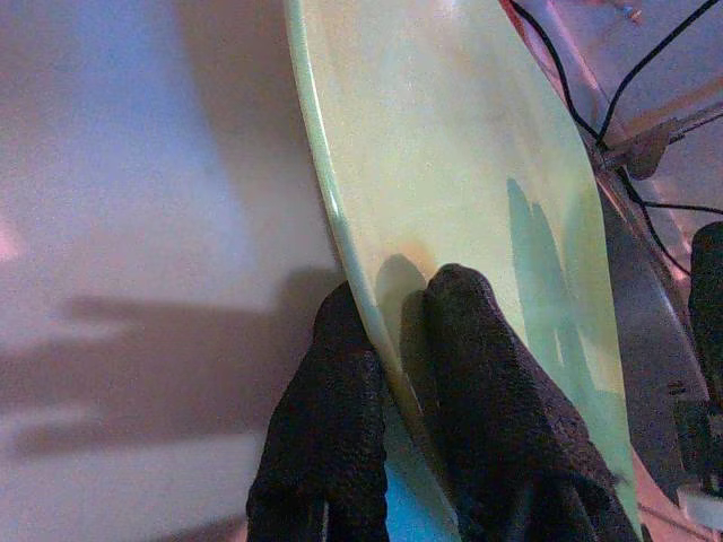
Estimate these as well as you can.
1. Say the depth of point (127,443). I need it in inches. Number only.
2.9
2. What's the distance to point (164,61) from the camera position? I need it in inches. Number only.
3.7
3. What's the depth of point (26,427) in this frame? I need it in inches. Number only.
2.6
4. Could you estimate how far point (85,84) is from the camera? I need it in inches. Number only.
3.3
